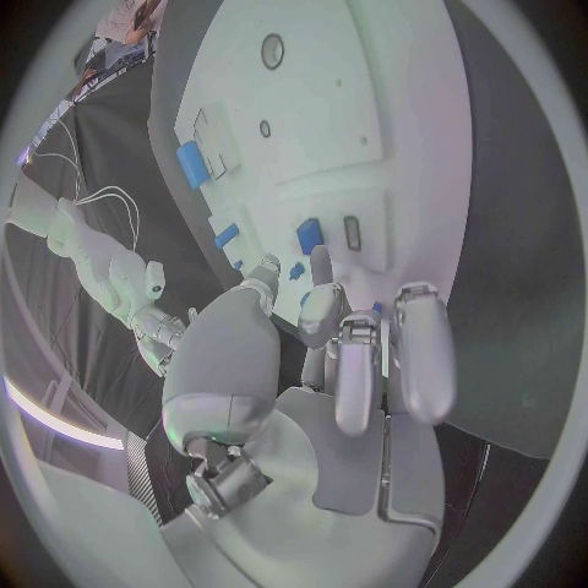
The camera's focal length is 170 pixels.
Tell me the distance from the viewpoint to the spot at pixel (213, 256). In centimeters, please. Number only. 53.5
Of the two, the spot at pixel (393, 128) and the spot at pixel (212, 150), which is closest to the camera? spot at pixel (393, 128)
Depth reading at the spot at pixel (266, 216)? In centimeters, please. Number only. 19.0
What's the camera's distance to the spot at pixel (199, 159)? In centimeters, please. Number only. 19.7
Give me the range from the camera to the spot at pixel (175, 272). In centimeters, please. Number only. 95.5
